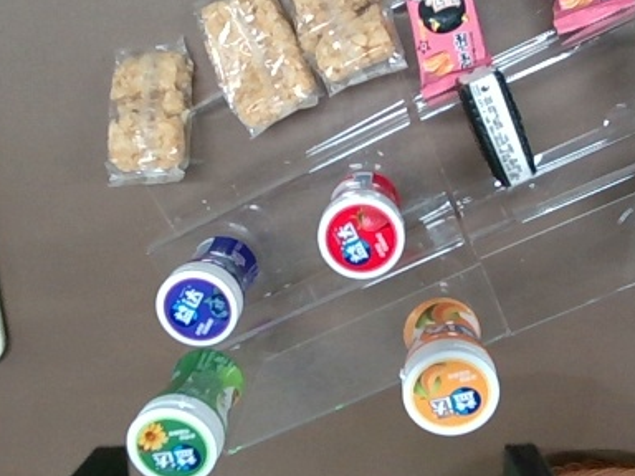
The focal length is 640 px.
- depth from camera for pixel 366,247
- In this image, the depth of pixel 366,247 is roughly 40.2cm.
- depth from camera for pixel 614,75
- In this image, the depth of pixel 614,75 is roughly 50.9cm.
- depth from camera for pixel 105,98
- In this image, the depth of pixel 105,98 is roughly 56.9cm.
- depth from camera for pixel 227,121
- In this image, the depth of pixel 227,121 is roughly 56.1cm.
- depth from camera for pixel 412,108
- In this image, the depth of pixel 412,108 is roughly 53.4cm.
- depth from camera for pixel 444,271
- In this image, the depth of pixel 444,271 is roughly 57.8cm.
